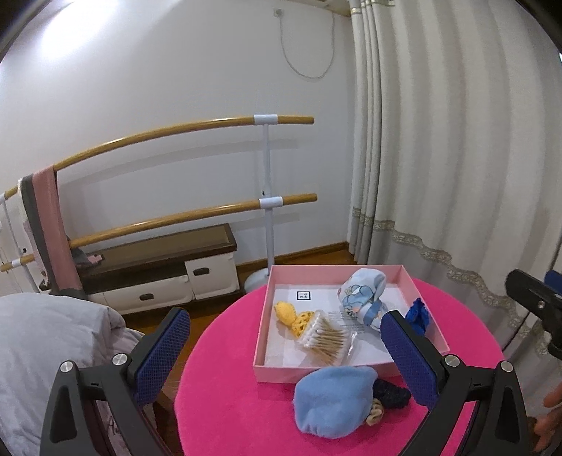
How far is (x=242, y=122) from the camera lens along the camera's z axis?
1.087 meters

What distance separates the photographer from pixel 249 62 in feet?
3.844

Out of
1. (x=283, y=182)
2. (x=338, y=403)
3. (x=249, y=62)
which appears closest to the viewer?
(x=338, y=403)

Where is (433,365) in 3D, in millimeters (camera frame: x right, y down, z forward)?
(55, 48, 57)

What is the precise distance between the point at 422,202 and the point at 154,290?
5.425 ft

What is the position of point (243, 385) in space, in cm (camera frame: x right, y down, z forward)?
(-5.6, 22.5, 26.9)

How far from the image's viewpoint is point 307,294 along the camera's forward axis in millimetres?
450

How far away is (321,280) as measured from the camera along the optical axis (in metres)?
0.476

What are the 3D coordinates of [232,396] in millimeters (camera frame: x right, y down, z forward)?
(-69, 233, 250)

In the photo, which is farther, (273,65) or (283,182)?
(283,182)

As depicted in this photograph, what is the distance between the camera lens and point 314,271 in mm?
472

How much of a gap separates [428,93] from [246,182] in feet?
4.182

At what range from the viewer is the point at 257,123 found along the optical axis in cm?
111.5

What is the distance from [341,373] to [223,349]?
0.201 m

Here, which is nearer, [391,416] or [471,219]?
[391,416]

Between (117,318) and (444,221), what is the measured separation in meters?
1.483

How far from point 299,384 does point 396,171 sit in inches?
54.31

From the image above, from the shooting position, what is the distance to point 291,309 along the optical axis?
0.361 metres

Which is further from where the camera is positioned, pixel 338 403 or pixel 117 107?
pixel 117 107

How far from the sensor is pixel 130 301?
1.120m

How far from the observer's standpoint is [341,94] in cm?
147.1

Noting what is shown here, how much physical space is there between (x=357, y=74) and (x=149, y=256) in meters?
1.778

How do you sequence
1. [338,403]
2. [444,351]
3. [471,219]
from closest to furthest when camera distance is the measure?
[338,403] → [444,351] → [471,219]
